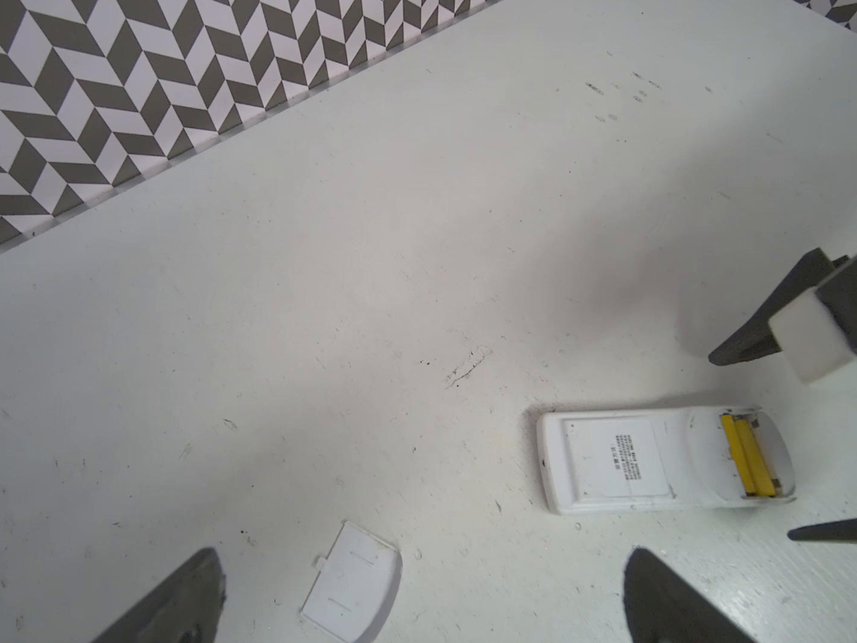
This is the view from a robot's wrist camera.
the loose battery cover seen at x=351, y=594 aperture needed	1.8 inches
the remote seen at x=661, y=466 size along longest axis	5.9 inches
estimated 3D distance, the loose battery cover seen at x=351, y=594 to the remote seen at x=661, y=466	7.6 inches
